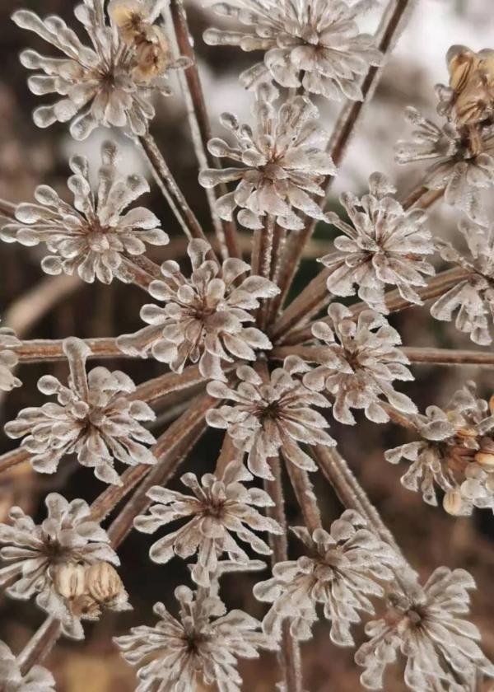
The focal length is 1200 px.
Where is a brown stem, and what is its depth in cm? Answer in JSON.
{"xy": [390, 301], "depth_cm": 22.8}
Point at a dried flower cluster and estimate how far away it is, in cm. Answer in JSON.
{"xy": [86, 419], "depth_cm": 21.2}
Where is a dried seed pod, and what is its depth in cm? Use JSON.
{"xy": [151, 55], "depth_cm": 20.4}
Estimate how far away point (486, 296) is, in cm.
21.7
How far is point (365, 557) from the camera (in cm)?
21.3
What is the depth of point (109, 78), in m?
0.209
